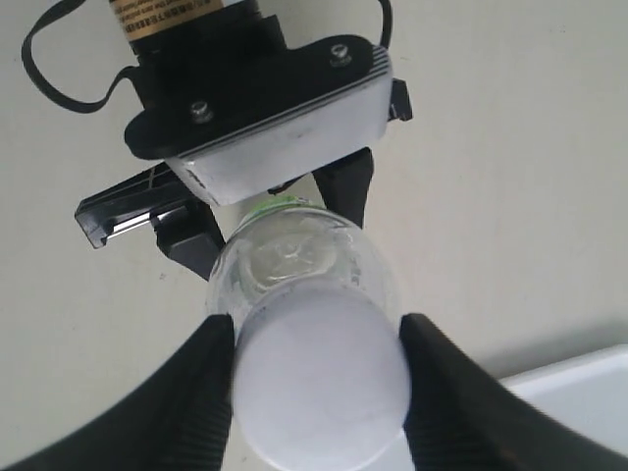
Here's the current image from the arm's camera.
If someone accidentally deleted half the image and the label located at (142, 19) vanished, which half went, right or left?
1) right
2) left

2)

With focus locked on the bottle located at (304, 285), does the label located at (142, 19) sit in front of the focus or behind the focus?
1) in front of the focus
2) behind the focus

2)

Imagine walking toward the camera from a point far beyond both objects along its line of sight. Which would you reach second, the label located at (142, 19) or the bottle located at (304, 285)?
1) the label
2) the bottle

2)

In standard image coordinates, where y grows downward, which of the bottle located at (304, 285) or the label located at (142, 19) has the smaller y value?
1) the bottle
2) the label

2)

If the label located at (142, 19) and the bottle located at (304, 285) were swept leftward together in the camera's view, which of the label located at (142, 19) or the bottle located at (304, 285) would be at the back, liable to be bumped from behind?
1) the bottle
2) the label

1)

